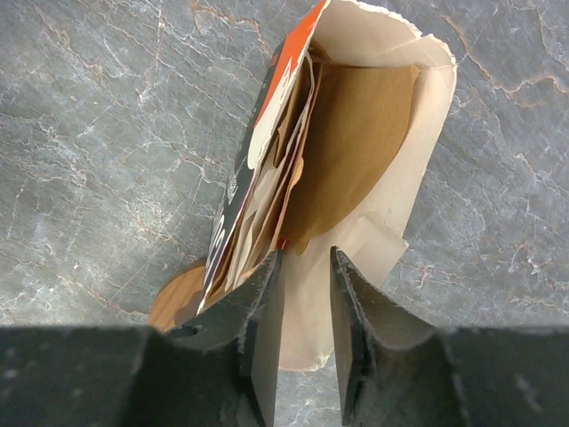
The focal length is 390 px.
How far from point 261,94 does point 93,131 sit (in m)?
0.11

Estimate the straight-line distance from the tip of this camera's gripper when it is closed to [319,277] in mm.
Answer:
34

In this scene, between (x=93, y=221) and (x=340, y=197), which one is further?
(x=93, y=221)

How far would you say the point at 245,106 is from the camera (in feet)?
0.83

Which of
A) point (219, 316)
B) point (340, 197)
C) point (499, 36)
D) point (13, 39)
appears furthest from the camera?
point (499, 36)

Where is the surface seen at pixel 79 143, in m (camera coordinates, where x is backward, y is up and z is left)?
(-0.247, 0.043, 0.127)

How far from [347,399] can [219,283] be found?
71 millimetres

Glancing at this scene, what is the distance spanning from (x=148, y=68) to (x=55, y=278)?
0.15m

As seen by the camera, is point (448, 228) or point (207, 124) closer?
point (207, 124)

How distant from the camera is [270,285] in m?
0.11

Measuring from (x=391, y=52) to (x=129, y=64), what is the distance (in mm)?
162

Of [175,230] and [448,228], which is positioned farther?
[448,228]

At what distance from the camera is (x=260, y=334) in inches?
3.60

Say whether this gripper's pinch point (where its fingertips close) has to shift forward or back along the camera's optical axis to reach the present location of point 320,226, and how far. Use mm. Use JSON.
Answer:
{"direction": "forward", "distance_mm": 48}

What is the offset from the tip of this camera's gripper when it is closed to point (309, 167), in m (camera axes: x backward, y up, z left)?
(-0.074, 0.044, -0.006)

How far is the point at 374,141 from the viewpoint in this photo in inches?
6.73

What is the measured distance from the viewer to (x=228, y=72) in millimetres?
247

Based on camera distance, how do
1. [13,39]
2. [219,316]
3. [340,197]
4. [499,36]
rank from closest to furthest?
[219,316] → [340,197] → [13,39] → [499,36]

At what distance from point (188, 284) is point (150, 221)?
0.05 meters

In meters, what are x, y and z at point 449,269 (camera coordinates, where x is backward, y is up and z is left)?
(-0.314, -0.048, -0.139)

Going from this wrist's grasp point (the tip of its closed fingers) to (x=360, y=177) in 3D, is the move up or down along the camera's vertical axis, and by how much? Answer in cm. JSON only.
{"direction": "up", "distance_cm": 3.4}

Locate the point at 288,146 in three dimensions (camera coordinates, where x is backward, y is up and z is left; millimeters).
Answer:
(-153, 27, -2)

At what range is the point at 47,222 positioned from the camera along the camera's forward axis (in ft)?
0.85

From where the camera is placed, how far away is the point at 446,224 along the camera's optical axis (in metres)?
0.30

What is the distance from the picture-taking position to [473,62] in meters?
0.27

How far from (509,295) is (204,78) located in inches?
12.28

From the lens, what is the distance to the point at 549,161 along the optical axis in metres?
0.30
